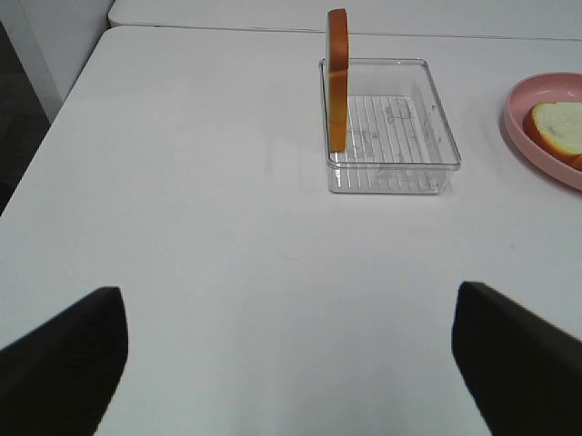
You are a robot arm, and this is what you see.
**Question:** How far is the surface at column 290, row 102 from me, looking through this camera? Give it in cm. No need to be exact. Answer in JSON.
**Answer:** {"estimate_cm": 58}

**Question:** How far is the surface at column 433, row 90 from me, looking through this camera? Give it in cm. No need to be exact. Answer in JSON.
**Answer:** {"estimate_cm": 53}

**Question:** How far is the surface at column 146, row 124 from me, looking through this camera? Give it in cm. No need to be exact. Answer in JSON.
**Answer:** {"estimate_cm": 54}

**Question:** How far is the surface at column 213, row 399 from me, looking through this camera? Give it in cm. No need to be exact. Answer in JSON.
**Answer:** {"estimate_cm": 34}

